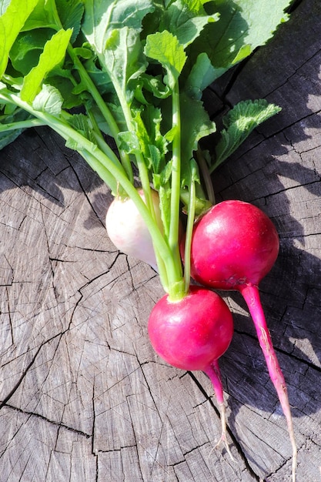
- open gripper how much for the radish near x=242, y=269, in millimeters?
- 38mm wide.
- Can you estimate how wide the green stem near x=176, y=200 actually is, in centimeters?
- Around 0.4cm across.
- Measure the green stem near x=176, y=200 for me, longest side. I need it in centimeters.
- Probably 10.3cm.
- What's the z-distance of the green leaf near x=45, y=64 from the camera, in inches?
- Maybe 13.8in.
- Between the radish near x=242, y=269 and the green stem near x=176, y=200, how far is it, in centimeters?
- Close to 4.6cm.
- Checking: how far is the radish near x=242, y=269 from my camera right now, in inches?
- Estimated at 14.8in.
